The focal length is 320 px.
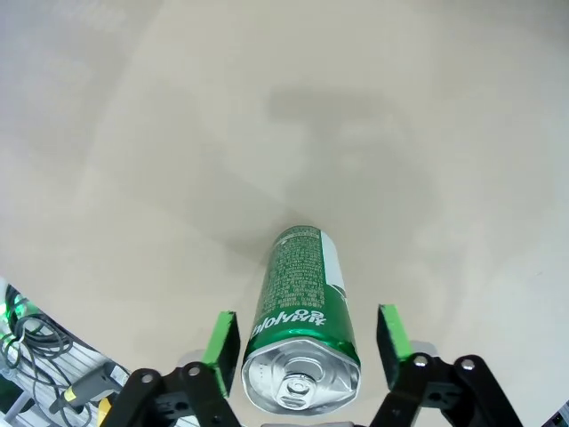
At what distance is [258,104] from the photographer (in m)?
0.21

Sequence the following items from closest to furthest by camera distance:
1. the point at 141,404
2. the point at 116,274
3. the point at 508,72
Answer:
the point at 141,404, the point at 508,72, the point at 116,274

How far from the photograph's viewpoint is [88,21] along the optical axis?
185 millimetres

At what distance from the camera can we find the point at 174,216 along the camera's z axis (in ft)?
0.76

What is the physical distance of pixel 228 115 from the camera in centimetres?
20.9

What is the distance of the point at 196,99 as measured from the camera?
206mm

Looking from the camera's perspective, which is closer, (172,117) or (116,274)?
(172,117)

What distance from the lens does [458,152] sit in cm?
21.0

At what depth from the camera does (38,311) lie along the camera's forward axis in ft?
1.23

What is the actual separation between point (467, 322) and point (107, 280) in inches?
12.90

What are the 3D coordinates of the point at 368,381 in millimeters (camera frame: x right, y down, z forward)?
(77, 154, 278)

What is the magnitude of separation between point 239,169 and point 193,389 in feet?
0.53

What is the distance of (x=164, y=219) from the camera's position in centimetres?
23.4

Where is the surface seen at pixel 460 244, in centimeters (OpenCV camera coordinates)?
(13.6, 1.8, 23.1)

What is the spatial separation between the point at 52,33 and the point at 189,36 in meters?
0.13

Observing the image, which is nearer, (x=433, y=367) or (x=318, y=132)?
(x=433, y=367)

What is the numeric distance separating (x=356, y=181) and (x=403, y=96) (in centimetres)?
6.8

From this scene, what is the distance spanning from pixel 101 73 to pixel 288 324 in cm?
22.2

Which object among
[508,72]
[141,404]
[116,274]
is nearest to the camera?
[141,404]

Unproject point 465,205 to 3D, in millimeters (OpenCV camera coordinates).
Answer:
(136, -12, 222)

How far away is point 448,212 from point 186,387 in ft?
0.70

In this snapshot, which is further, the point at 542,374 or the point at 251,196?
the point at 542,374

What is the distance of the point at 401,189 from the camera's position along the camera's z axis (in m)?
0.22
